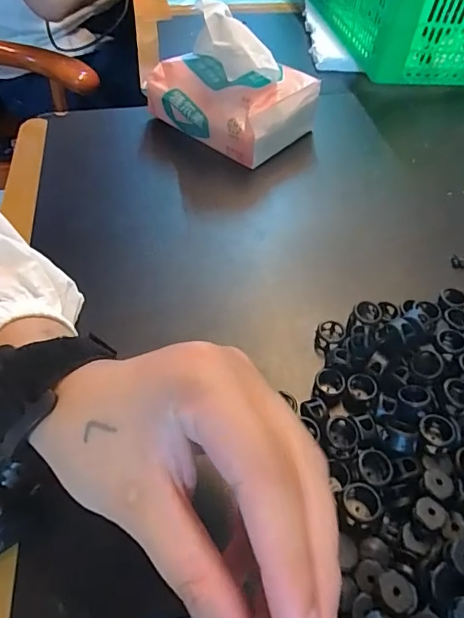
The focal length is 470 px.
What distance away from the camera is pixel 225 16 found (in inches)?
14.68

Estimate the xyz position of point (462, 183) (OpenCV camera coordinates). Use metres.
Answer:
(0.199, -0.113, 0.405)

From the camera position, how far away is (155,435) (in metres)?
0.164

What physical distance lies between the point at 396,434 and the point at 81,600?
0.156 m

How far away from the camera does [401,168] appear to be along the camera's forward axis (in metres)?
0.413

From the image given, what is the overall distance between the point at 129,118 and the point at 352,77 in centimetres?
26.7

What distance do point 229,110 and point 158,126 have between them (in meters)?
0.093

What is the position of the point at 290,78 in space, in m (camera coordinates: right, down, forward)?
(0.052, -0.208, 0.399)

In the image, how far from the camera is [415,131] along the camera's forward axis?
45.8 centimetres

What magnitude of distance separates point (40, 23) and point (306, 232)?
2.355 feet

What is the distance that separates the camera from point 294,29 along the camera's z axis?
623 millimetres

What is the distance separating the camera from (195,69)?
1.359 feet

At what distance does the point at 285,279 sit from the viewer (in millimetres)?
330

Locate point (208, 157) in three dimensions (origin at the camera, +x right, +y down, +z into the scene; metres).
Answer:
(-0.022, -0.144, 0.422)

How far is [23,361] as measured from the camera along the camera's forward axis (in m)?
0.194

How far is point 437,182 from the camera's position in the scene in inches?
15.94
